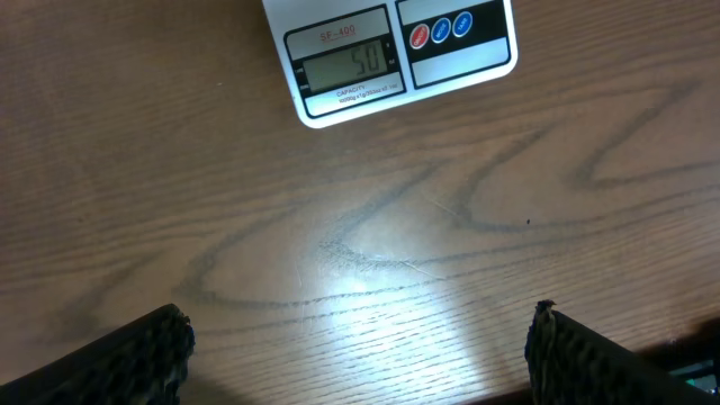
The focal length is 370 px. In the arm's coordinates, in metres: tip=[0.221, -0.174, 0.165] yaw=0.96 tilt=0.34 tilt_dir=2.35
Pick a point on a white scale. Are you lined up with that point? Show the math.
White scale: pixel (378, 54)
Spot straight below the gripper: (346, 219)
Error right in the image ~ 0.020 m
Error up in the image ~ 0.111 m
Image right, in the arm's axes = (cos(yaw), sin(yaw)) = (cos(0.96), sin(0.96)) = (0.574, 0.819)
Image up, in the arm's axes = (-sin(yaw), cos(yaw)) = (-0.819, 0.574)
Move = error right * image right + error up * image up = 0.020 * (0.574, 0.819) + 0.111 * (-0.819, 0.574) = (-0.079, 0.080) m
Goal = tip + move = (0.221, -0.174) + (-0.079, 0.080) = (0.142, -0.094) m
Distance to move = sqrt((-0.079)**2 + 0.080**2) = 0.112 m
Lined up (within 0.02 m)? 0.112 >= 0.02, so no
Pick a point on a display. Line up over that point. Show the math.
Display: pixel (341, 68)
Spot straight below the gripper: (346, 219)
Error right in the image ~ -0.004 m
Error up in the image ~ 0.102 m
Image right, in the arm's axes = (cos(yaw), sin(yaw)) = (cos(0.96), sin(0.96)) = (0.574, 0.819)
Image up, in the arm's axes = (-sin(yaw), cos(yaw)) = (-0.819, 0.574)
Move = error right * image right + error up * image up = -0.004 * (0.574, 0.819) + 0.102 * (-0.819, 0.574) = (-0.086, 0.055) m
Goal = tip + move = (0.221, -0.174) + (-0.086, 0.055) = (0.135, -0.119) m
Distance to move = sqrt((-0.086)**2 + 0.055**2) = 0.102 m
Already lined up (within 0.02 m)? 0.102 >= 0.02, so no
